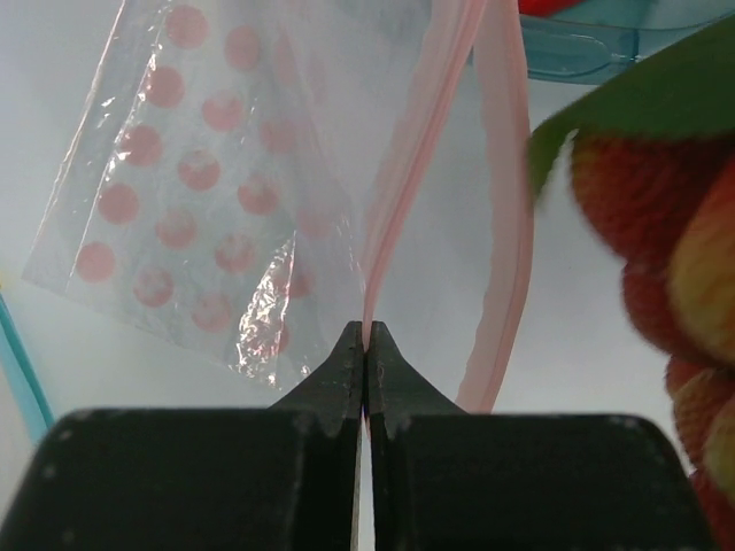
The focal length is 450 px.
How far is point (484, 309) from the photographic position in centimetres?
26.4

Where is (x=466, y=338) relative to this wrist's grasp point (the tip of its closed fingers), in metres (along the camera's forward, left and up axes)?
(0.115, -0.059, -0.018)

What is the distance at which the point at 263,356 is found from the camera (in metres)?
0.271

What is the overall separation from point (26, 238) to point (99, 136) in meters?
0.077

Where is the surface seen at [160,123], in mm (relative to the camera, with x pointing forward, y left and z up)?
(268, 126, 92)

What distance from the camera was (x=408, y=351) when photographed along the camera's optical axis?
266 millimetres

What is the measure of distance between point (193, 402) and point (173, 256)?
89mm

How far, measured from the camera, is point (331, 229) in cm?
27.4

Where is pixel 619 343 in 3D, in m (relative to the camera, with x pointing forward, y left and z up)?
(0.263, -0.147, -0.040)

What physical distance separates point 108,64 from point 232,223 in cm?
12.0

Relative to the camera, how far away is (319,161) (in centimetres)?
28.1

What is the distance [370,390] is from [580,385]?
0.701ft

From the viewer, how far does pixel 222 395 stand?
0.885 ft

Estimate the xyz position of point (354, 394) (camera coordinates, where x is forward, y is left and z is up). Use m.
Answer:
(0.090, 0.003, -0.024)

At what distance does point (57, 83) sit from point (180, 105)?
75 mm

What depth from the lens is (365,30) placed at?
272 millimetres

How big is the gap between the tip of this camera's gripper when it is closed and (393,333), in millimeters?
119

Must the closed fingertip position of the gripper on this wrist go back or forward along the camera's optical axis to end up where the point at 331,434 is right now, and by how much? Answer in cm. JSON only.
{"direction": "back", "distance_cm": 10.7}

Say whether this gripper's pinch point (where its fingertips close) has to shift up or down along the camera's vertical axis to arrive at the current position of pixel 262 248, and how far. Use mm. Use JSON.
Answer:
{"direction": "up", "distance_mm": 35}

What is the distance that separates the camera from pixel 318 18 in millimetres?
269

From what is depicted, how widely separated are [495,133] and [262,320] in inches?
7.00

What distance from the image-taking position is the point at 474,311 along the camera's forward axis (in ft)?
0.867
